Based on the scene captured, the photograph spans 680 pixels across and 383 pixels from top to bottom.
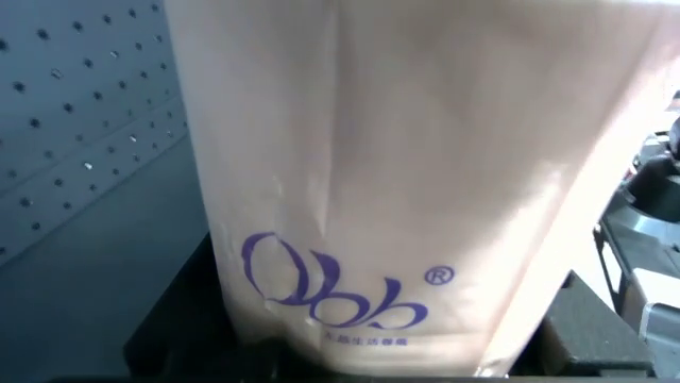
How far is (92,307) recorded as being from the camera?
23.4 cm

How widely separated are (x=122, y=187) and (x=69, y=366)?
148 millimetres

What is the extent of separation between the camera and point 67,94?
24.1cm

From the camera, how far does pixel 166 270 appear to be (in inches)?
10.62

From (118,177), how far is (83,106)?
6.7 centimetres

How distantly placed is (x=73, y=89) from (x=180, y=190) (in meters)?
0.116

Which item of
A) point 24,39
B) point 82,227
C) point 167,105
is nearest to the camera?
point 24,39

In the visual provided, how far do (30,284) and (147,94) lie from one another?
0.172 metres

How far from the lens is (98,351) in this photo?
0.217m

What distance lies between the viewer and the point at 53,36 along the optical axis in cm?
22.3

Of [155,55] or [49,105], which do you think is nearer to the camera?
[49,105]

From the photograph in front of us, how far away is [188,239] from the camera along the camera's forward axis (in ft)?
0.969

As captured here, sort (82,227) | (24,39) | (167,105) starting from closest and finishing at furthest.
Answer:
(24,39) → (82,227) → (167,105)

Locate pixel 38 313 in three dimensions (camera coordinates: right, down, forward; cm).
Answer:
(-19.2, 7.5, 22.2)

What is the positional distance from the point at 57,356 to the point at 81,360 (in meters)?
0.013

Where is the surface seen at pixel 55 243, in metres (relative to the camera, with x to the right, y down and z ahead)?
(-0.208, 0.034, 0.254)

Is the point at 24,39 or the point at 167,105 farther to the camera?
the point at 167,105

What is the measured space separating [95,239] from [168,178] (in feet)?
0.285

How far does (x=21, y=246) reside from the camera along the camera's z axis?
0.239 metres

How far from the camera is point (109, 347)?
0.725ft

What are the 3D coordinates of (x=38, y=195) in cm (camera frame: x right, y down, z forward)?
(-20.7, -0.1, 23.9)

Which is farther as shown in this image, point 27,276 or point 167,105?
point 167,105

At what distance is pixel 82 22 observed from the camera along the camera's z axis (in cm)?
23.8
